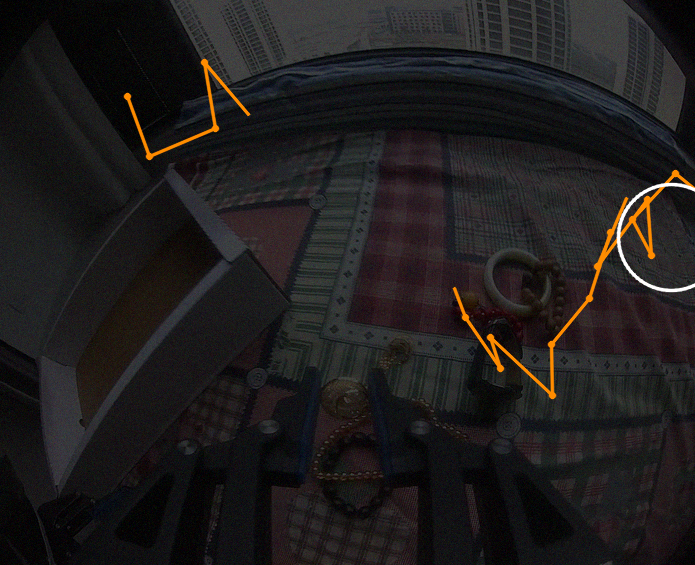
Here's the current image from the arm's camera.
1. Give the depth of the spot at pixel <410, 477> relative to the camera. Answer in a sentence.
The estimated depth of the spot at pixel <410, 477> from the camera is 60 millimeters.
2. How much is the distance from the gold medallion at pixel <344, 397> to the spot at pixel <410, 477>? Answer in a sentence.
The estimated distance from the spot at pixel <410, 477> to the gold medallion at pixel <344, 397> is 59 millimeters.
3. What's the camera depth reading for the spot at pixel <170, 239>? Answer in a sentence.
The spot at pixel <170, 239> sits 424 millimeters from the camera.
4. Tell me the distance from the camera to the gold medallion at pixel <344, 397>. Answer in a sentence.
The depth of the gold medallion at pixel <344, 397> is 116 millimeters.
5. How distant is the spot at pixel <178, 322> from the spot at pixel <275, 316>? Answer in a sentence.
The direct distance between the spot at pixel <275, 316> and the spot at pixel <178, 322> works out to 114 millimeters.
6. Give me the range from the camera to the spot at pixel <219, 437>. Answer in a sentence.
The range from the camera to the spot at pixel <219, 437> is 231 millimeters.
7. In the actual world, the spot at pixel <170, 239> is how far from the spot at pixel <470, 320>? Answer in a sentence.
The distance separating the spot at pixel <170, 239> and the spot at pixel <470, 320> is roughly 496 millimeters.
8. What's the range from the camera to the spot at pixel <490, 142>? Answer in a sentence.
The distance between the lens and the spot at pixel <490, 142> is 357 millimeters.
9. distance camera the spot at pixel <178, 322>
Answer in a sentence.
The image puts the spot at pixel <178, 322> at a depth of 195 millimeters.
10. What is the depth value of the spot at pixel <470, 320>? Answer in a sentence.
Looking through the camera, the spot at pixel <470, 320> is about 243 millimeters away.
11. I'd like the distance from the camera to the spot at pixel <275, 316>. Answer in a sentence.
The distance from the camera to the spot at pixel <275, 316> is 289 millimeters.
